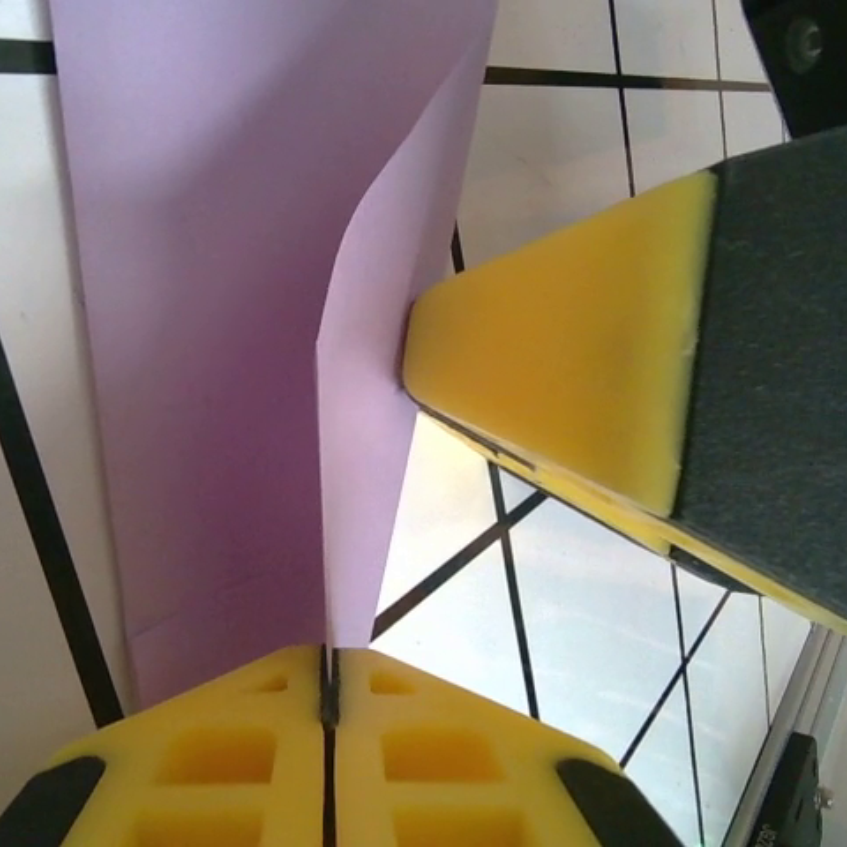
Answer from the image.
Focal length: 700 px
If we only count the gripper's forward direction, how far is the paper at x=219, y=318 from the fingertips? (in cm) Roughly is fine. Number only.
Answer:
3
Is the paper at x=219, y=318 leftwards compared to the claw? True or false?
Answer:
True
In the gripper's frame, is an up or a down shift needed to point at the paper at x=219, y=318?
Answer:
up
